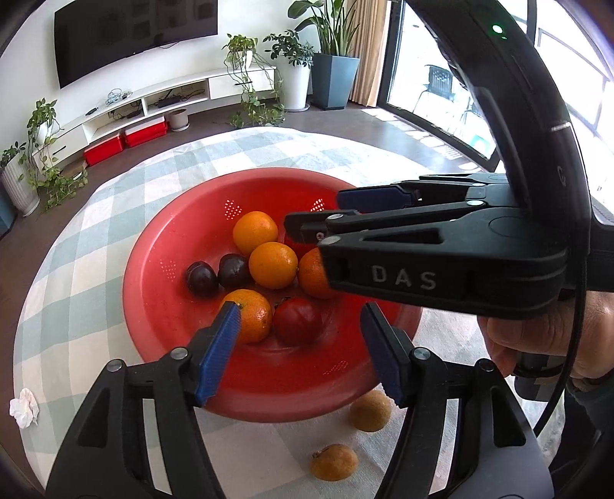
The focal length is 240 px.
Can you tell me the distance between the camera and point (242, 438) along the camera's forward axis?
113 mm

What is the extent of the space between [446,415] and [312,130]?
1735 millimetres

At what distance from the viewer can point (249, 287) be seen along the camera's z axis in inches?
7.01

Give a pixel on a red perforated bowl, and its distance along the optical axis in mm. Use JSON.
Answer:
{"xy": [161, 307], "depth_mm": 134}

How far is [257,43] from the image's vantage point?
55.27 inches

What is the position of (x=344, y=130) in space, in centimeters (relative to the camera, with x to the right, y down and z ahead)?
(33.4, -85.9, 160.4)

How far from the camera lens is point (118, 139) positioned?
1.291 metres

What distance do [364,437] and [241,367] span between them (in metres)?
0.096

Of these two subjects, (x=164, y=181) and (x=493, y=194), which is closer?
(x=493, y=194)

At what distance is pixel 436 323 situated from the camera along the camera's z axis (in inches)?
6.75

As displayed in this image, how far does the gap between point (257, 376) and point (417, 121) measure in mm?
2538

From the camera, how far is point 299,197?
0.690 feet

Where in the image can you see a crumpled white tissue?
[24, 407]

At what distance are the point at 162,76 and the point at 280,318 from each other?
7.026 feet

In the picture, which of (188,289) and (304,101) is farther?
(304,101)

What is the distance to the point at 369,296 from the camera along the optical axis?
2.98 inches

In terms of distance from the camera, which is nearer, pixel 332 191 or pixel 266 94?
pixel 332 191

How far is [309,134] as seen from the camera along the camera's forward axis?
1.313 ft

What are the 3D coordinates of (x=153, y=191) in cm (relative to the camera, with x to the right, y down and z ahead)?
(-19.9, -7.4, 27.3)
